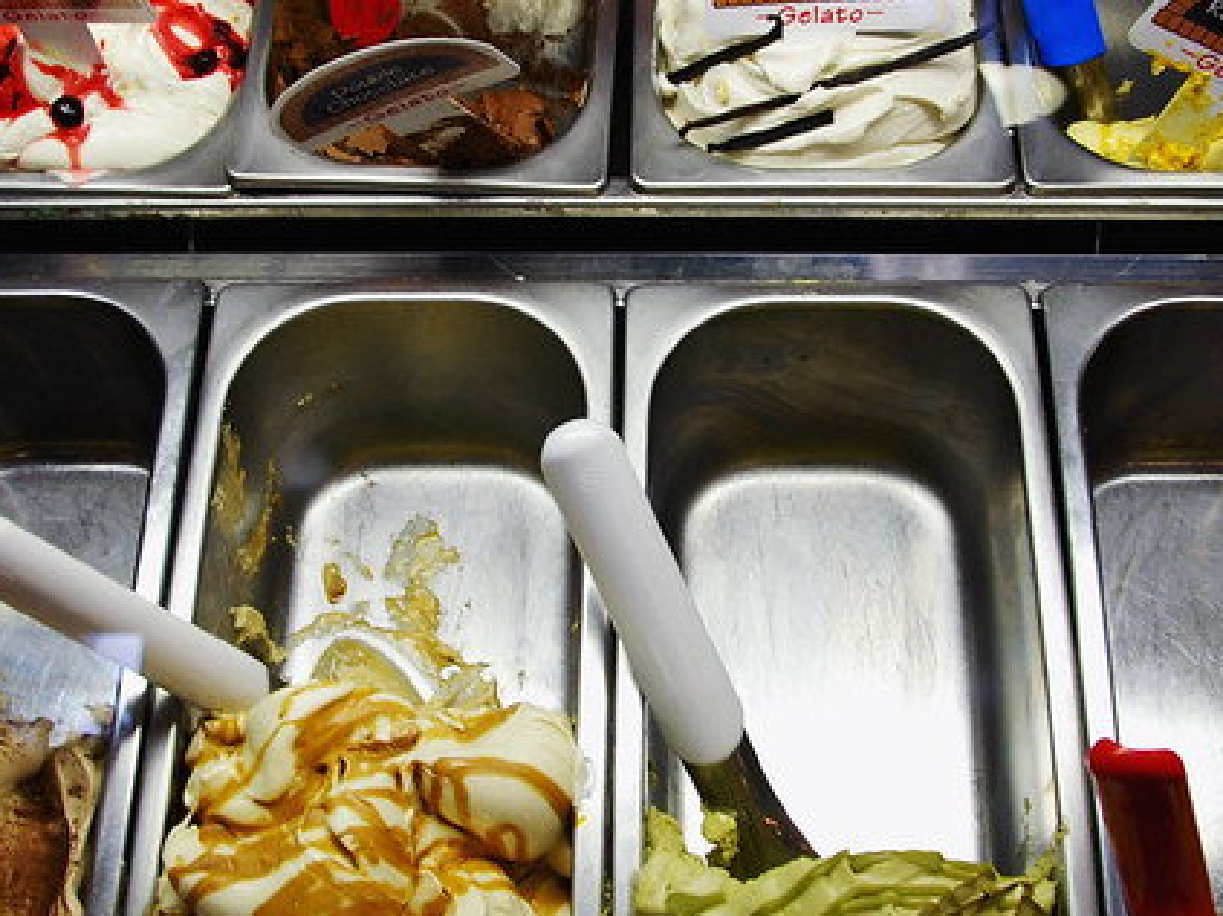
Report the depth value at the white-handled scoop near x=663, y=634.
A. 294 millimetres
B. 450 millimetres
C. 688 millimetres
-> C. 688 millimetres
